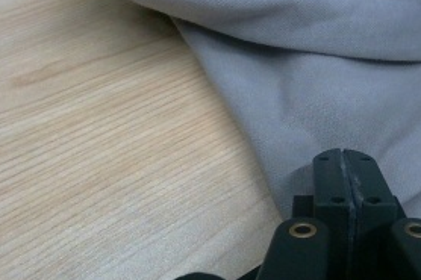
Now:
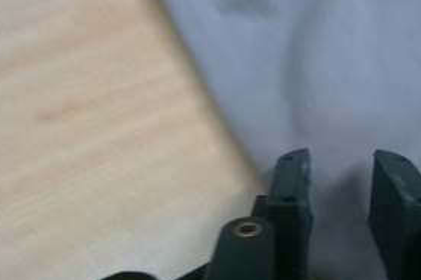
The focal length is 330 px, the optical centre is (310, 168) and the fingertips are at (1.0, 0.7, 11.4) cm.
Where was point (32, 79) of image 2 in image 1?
[6, 46]
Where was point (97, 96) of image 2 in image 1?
[76, 63]
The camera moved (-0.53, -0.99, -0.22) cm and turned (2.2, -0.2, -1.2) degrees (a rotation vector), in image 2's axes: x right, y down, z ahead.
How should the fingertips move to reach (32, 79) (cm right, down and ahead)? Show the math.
Match in image 1: (6, 46)
Lens distortion: small
Corrected for the turn = (6, 46) rotated by (-2.2, 0.2, 1.2) degrees = (15, 54)
Disparity in y = 54 - 79 = -25 px
Pixels from centre = 54 - 168 = -114 px
Depth = (focal length * move down - pixels from centre * move ahead) / disparity = (330 * (-0.99) - (-114) * (-0.22)) / (-25) = (-326.7 - 25.08) / (-25) = -351.78 / (-25) = 14.1 cm
Right of the camera = (x - centre x) * depth / focal length = (32 - 310) * 14.1 / 330 = -11.9 cm
Down from the camera = (y - centre y) * depth / focal length = (79 - 168) * 14.1 / 330 = -3.8 cm
Offset = (right, down, depth) - fingertips = (-11.9, -3.8, 14.1) - (1.0, 0.7, 11.4) = (-12.9, -4.5, 2.7) cm
Between the fingers? no
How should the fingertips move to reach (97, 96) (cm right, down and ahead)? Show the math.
Match in image 1: (76, 63)
Lens distortion: small
Corrected for the turn = (76, 63) rotated by (-2.2, 0.2, 1.2) degrees = (83, 72)
Disparity in y = 72 - 96 = -24 px
Pixels from centre = 72 - 168 = -96 px
Depth = (focal length * move down - pixels from centre * move ahead) / disparity = (330 * (-0.99) - (-96) * (-0.22)) / (-24) = (-326.7 - 21.12) / (-24) = -347.82 / (-24) = 14.5 cm
Right of the camera = (x - centre x) * depth / focal length = (97 - 310) * 14.5 / 330 = -9.4 cm
Down from the camera = (y - centre y) * depth / focal length = (96 - 168) * 14.5 / 330 = -3.2 cm
Offset = (right, down, depth) - fingertips = (-9.4, -3.2, 14.5) - (1.0, 0.7, 11.4) = (-10.4, -3.9, 3.1) cm
Between the fingers? no
